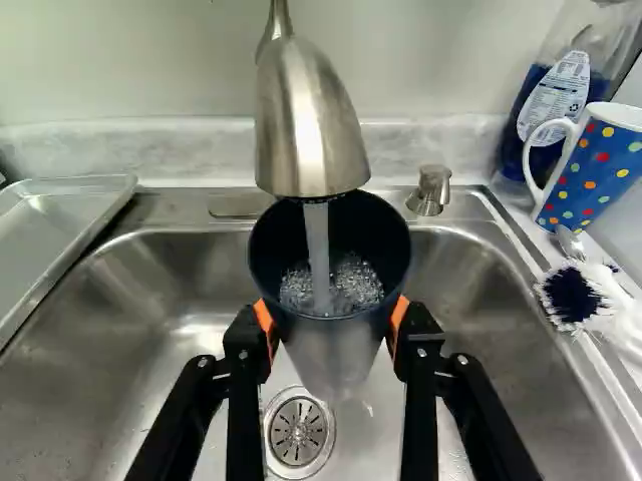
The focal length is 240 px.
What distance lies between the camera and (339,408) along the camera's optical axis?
37.1cm

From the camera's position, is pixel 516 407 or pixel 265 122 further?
pixel 516 407

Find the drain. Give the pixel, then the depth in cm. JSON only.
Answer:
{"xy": [299, 432], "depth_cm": 35.7}

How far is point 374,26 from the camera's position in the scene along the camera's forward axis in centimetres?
29.4

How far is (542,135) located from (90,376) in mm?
644

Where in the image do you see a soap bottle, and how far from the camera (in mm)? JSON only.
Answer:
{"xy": [562, 95], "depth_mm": 275}

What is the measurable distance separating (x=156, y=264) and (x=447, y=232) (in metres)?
0.427

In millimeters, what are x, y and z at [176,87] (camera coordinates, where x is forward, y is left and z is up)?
(338, 224, 236)

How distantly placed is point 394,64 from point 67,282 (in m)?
0.492

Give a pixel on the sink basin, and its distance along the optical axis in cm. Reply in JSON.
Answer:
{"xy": [130, 312], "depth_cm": 34.5}

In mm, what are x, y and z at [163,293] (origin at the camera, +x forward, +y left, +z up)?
(387, 275, -69)

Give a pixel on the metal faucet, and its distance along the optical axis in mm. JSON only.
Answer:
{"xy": [306, 130], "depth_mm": 93}

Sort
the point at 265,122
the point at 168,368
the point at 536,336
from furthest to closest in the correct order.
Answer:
1. the point at 168,368
2. the point at 536,336
3. the point at 265,122

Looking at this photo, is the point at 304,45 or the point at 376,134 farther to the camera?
the point at 376,134

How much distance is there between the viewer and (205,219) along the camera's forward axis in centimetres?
34.7

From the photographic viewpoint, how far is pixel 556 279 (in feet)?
0.758

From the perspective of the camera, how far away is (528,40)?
0.295 metres

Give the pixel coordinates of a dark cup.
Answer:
(337, 352)

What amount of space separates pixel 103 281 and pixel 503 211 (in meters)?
0.560

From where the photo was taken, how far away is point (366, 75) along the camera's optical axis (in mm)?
332

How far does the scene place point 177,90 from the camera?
341 millimetres

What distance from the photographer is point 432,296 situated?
38.7 cm
